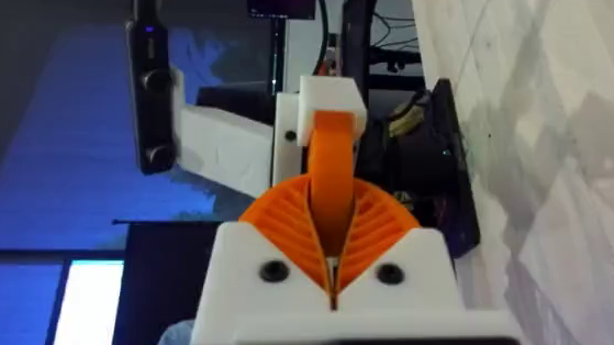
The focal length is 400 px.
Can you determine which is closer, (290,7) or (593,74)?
(593,74)

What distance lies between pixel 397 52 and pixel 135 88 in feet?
3.006

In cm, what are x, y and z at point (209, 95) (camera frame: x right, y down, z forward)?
(-8.4, -6.7, 34.7)

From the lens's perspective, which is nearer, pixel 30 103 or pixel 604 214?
pixel 604 214

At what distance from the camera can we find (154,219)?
7.451 feet

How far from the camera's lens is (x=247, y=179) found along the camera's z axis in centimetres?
31.5

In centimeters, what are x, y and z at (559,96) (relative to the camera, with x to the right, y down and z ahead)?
(17.7, -5.4, 27.4)

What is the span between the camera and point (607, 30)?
23.2 centimetres

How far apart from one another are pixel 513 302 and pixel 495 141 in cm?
14.0

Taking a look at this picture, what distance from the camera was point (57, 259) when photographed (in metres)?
2.195

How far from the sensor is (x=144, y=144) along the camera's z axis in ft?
1.103

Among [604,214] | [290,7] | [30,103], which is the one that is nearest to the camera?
[604,214]

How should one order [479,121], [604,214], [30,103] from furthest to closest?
[30,103], [479,121], [604,214]

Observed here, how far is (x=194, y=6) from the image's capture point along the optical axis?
8.185ft

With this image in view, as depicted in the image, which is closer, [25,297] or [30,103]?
[25,297]

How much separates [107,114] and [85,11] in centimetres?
71.4

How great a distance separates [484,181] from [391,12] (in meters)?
2.522

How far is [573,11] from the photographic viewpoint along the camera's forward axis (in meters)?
0.261

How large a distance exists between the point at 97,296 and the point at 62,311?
0.572 feet

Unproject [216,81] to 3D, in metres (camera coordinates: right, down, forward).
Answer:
(-0.524, -0.530, 2.355)

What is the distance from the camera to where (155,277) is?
191.6cm

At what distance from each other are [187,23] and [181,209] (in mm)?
1129

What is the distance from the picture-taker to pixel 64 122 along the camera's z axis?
2363 mm
